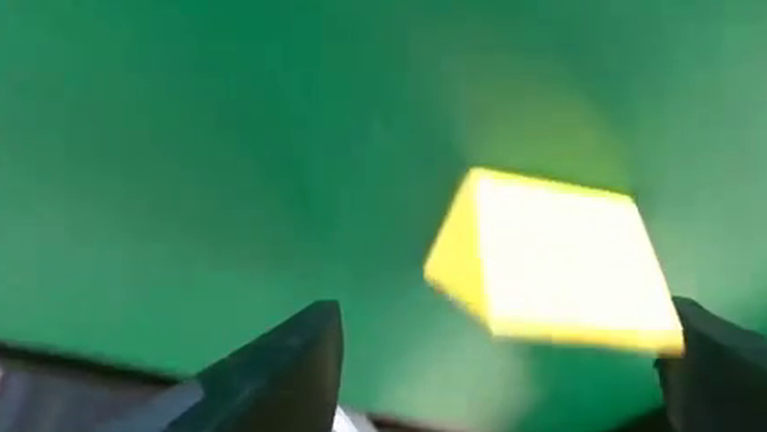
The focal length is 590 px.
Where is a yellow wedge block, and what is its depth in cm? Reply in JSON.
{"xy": [554, 259], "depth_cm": 9.6}
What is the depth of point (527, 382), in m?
0.17
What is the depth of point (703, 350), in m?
0.09
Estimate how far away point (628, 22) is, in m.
0.09
